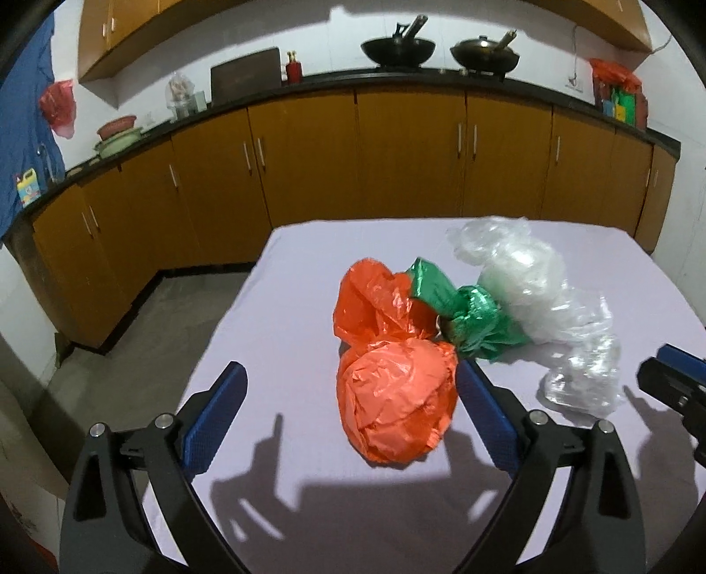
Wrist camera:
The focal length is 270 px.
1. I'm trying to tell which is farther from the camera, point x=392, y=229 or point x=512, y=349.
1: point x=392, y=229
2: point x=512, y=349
1
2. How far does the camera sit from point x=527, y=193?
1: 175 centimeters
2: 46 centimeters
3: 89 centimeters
3
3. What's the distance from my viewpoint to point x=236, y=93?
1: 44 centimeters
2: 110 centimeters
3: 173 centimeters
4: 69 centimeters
2
